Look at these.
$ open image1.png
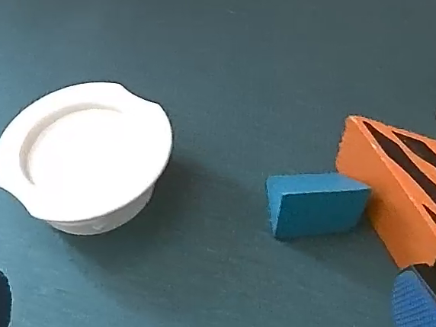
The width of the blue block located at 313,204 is 32mm.
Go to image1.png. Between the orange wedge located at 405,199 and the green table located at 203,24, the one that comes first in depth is the orange wedge.
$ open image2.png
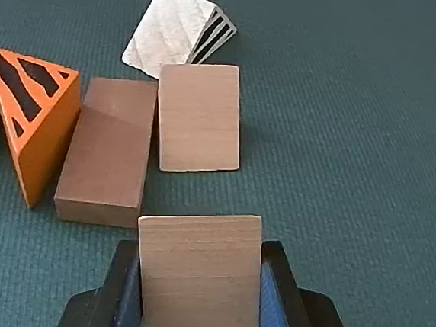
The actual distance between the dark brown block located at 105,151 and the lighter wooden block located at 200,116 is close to 37mm.
